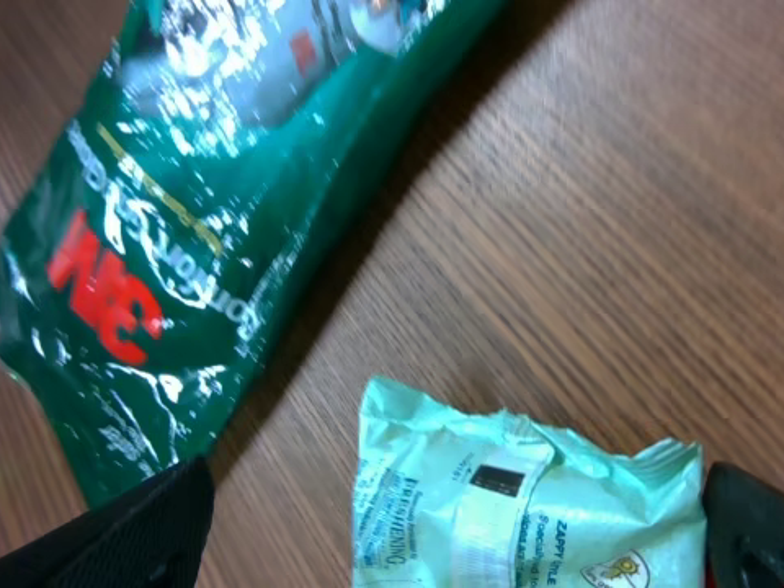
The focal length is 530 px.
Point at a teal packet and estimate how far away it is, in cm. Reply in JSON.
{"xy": [500, 505], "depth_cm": 9.5}
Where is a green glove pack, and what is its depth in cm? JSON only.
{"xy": [227, 144], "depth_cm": 15.6}
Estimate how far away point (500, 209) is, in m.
0.140
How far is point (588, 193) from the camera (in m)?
0.131
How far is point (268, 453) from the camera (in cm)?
16.7
